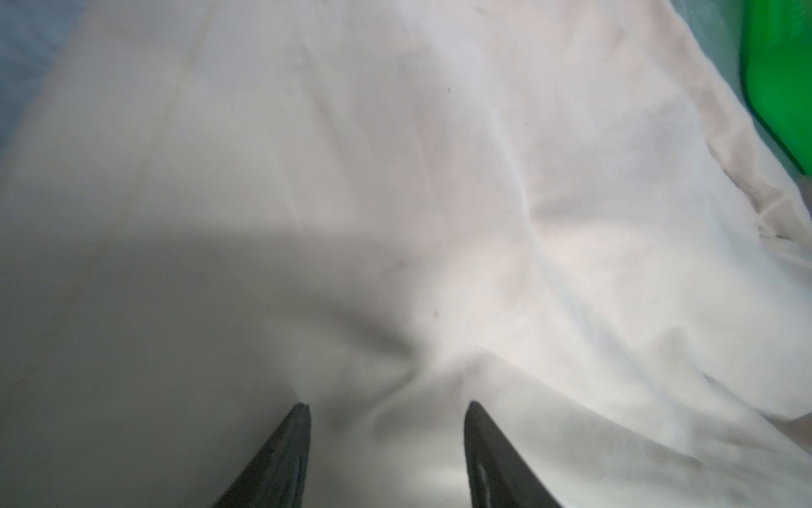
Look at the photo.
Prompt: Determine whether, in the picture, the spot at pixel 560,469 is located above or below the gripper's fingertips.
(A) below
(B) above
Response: A

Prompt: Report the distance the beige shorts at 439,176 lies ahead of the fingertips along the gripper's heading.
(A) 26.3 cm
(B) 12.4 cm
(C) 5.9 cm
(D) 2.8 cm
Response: C

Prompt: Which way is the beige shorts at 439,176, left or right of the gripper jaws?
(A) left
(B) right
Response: B

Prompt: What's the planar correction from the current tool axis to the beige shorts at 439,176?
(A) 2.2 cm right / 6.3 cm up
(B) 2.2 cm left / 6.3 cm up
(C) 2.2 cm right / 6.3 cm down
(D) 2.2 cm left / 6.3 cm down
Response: A

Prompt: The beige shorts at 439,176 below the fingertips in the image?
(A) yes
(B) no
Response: B

